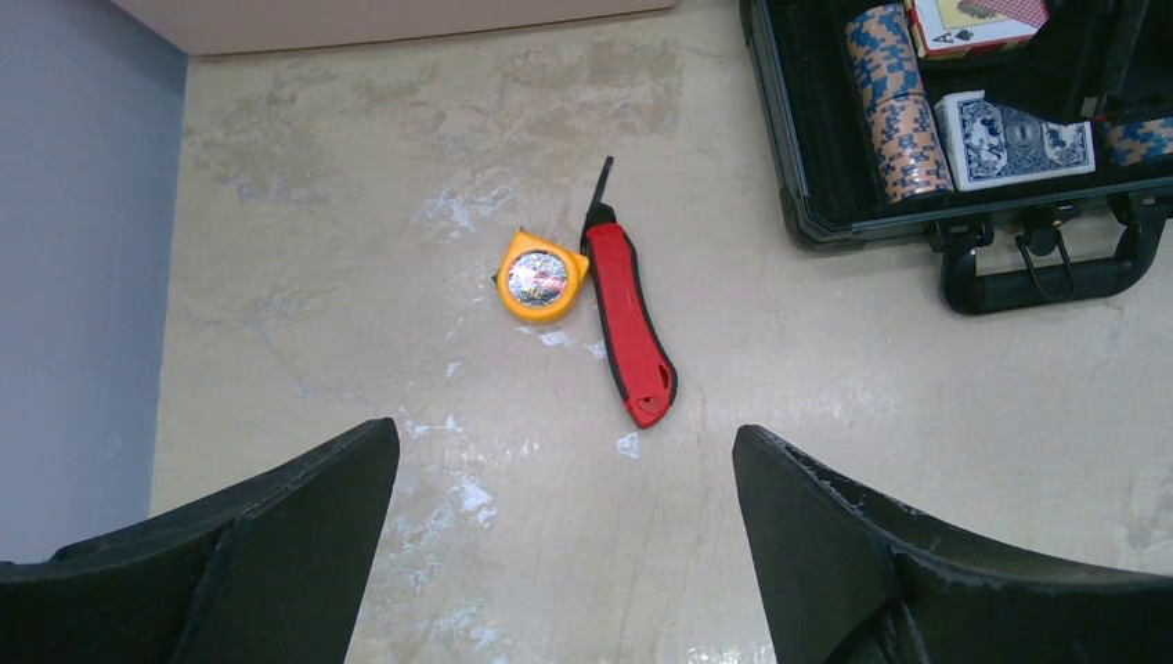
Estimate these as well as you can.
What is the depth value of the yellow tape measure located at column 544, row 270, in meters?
Estimated at 0.408 meters.
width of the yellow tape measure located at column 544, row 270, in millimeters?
Close to 55 millimeters.
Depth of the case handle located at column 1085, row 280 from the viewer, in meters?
Looks like 0.387 meters.
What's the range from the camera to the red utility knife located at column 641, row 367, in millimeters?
About 393 millimeters.
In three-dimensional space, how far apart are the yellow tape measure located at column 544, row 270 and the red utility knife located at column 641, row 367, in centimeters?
About 9.3 centimeters, straight-line.
